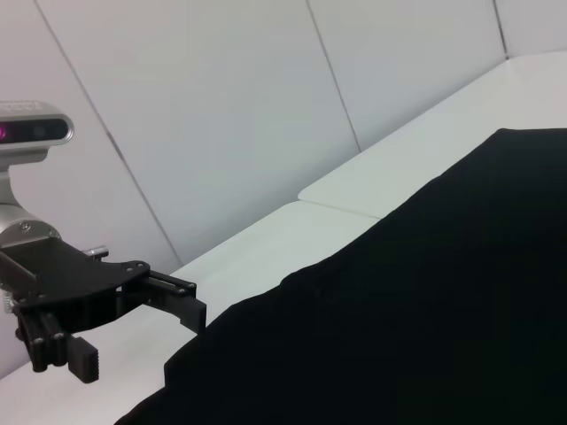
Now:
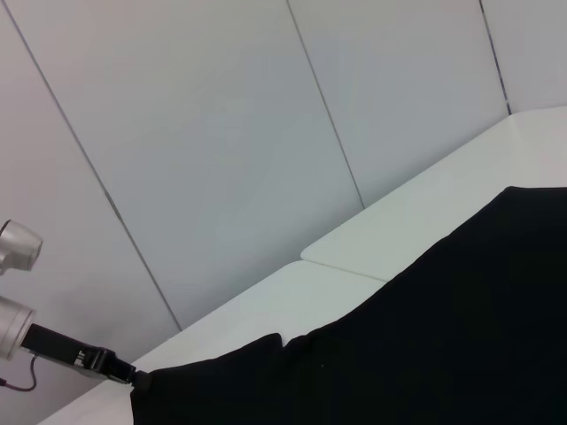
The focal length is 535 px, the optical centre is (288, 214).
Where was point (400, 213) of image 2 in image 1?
[396, 156]
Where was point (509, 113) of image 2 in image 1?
[507, 58]
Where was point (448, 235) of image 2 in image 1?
[441, 174]
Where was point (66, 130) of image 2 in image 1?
[67, 68]
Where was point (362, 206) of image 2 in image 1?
[359, 150]
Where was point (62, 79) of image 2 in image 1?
[62, 15]
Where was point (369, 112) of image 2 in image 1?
[368, 55]
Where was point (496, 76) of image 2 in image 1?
[496, 20]
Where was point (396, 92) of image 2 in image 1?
[395, 35]
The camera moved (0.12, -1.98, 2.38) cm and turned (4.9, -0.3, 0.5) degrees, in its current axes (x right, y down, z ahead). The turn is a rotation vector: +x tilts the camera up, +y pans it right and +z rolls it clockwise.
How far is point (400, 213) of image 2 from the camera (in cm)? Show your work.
In image 1: (396, 156)
Lens distortion: small
With the camera's turn undone = (396, 156) rotated by (-4.9, 0.3, -0.5) degrees = (398, 201)
Shift in y = 201 - 213 = -12 px
Pixels from centre = 201 - 214 = -13 px
Depth = (focal length * move down - pixels from centre * move ahead) / shift = (535 * (-1.98) - (-13) * 2.38) / (-12) = (-1059.3 - (-30.94)) / (-12) = -1028.36 / (-12) = 85.7 cm
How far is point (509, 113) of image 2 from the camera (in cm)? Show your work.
In image 1: (507, 58)
Lens distortion: small
With the camera's turn undone = (507, 58) rotated by (-4.9, 0.3, -0.5) degrees = (504, 104)
Shift in y = 104 - 113 = -9 px, too small to triangulate
Estimated depth: about 110.8 cm
